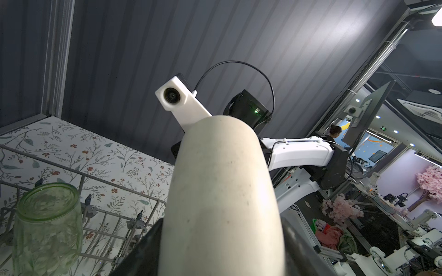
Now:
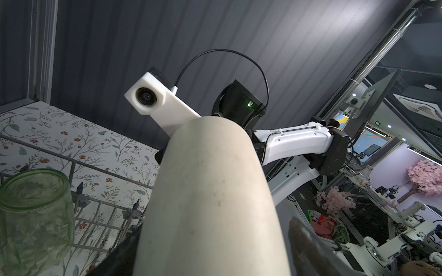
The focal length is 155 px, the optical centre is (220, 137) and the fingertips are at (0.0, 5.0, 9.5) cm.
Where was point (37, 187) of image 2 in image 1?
[50, 199]
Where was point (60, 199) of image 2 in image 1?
[71, 211]
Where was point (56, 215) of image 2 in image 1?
[67, 225]
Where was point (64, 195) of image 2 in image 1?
[75, 207]
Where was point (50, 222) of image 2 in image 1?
[61, 232]
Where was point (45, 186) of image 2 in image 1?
[57, 198]
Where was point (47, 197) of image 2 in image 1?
[60, 208]
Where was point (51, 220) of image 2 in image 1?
[62, 230]
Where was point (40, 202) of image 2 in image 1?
[54, 214]
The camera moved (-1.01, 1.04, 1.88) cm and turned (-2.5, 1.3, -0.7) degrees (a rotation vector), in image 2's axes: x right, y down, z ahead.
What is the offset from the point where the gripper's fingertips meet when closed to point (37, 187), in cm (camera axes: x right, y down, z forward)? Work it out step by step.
In image 1: (50, 199)
Lens distortion: small
Corrected for the turn = (50, 199) rotated by (2.5, -1.3, 0.7) degrees = (44, 191)
Shift in x = 44 - 37 = 7 px, too small to triangulate
Depth ≈ 19.9 cm
Right of the camera ≈ -23.7 cm
Down from the camera ≈ 6.0 cm
Offset = (right, down, depth) - fingertips = (-23.7, 6.0, 19.9) - (0.0, 5.0, 9.5) = (-23.7, 1.0, 10.4) cm
Would closing now pinch that exact spot? no
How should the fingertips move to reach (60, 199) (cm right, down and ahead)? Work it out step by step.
In image 1: (71, 211)
Lens distortion: small
Corrected for the turn = (71, 211) rotated by (2.5, -1.3, 0.7) degrees = (66, 203)
Shift in x = 66 - 60 = 6 px, too small to triangulate
Depth ≈ 20.6 cm
Right of the camera ≈ -21.5 cm
Down from the camera ≈ 7.8 cm
Offset = (right, down, depth) - fingertips = (-21.5, 7.8, 20.6) - (0.0, 5.0, 9.5) = (-21.5, 2.8, 11.1) cm
Would closing now pinch that exact spot? no
